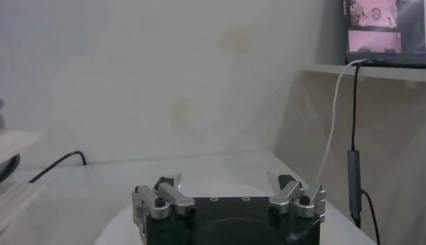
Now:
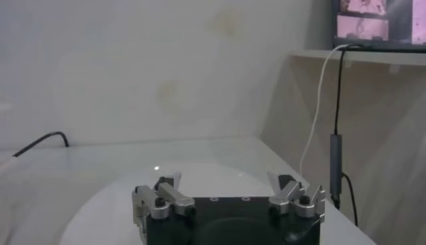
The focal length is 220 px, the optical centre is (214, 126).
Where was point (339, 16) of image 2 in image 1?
[350, 31]
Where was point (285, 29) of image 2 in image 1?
[296, 45]
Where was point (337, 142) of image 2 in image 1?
[355, 158]
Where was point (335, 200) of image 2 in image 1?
[355, 218]
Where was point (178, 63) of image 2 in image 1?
[192, 82]
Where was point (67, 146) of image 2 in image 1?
[85, 164]
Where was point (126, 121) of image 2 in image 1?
[141, 139]
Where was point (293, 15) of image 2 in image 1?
[303, 32]
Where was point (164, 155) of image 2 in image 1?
[179, 173]
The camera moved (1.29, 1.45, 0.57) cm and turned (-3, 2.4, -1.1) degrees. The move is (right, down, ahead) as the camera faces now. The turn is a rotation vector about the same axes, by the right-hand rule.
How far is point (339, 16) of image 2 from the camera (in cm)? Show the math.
Match in image 1: (350, 31)
Lens distortion: small
With the camera's turn undone = (350, 31) rotated by (3, -2.4, 1.1) degrees = (342, 22)
Shift in y = 22 − 16 = 6 px, too small to triangulate
Depth ≈ 59.1 cm
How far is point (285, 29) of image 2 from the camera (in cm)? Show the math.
Match in image 1: (296, 45)
Lens distortion: small
With the camera's turn undone = (296, 45) rotated by (3, -2.4, 1.1) degrees = (289, 35)
Shift in y = 35 − 29 = 6 px, too small to triangulate
Depth ≈ 63.0 cm
